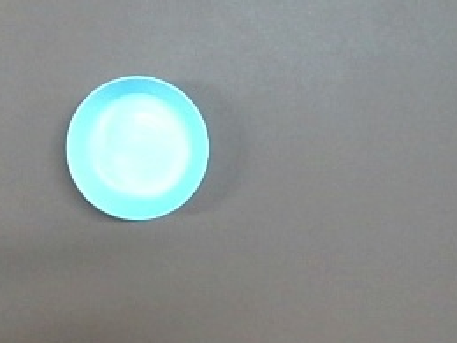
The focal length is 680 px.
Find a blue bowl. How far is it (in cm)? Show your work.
Pixel: (139, 146)
Opposite edges: (137, 76), (137, 218)
Size in the image = 218 - 76 = 142 px
Actual size ~ 12.0 cm
Depth = focal length * actual size / size in the image = 680 * 12.0 / 142 = 57.5 cm
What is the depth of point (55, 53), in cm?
59.1
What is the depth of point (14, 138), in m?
0.607
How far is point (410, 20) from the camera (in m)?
0.580
